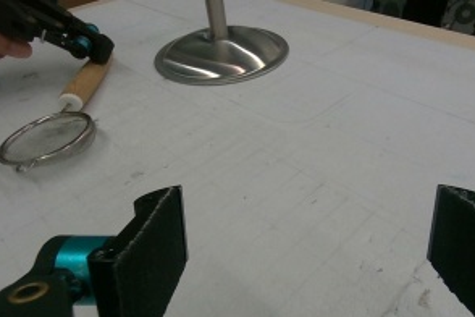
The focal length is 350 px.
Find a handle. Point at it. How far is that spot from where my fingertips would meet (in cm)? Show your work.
Where the fingertips would meet: pixel (298, 214), depth: about 11.2 cm
Handle: pixel (81, 86), depth: about 32.2 cm
Ahead = object depth - fingertip depth = 32.2 - 11.2 = 21.0 cm
Right of the fingertips: about -18.4 cm
Down from the fingertips: about -10.5 cm
Total distance = sqrt(ahead^2 + right^2 + down^2) = sqrt(21.0^2 + (-18.4)^2 + (-10.5)^2) = 29.8 cm
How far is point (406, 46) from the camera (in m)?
0.381
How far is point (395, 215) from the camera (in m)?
0.210
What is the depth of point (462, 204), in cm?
8.9
